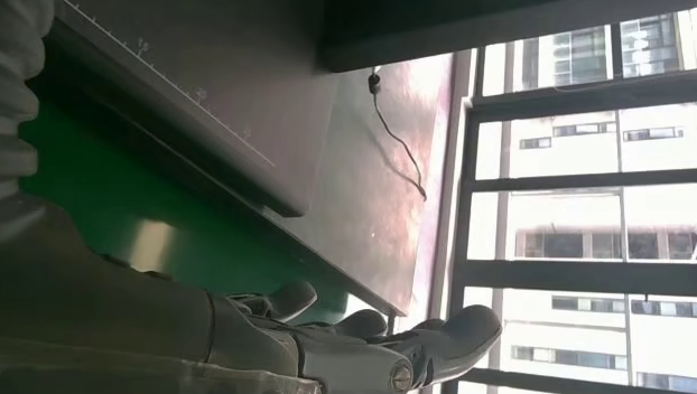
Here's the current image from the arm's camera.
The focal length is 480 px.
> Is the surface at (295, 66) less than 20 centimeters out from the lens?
no
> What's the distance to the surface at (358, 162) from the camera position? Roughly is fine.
57 centimeters
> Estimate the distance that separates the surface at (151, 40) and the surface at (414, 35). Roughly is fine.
21 centimeters
